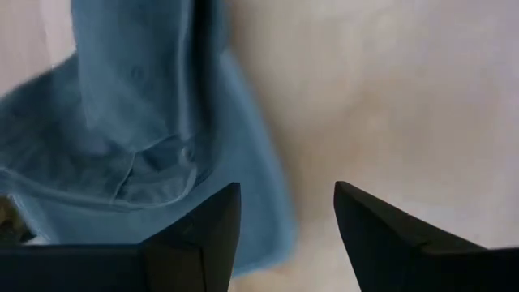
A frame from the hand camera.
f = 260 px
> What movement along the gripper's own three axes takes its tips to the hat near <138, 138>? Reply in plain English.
Measured from the fingertips in the gripper frame, the hat near <138, 138> lies 3.6 in left, 0.1 in up and 2.7 in forward.
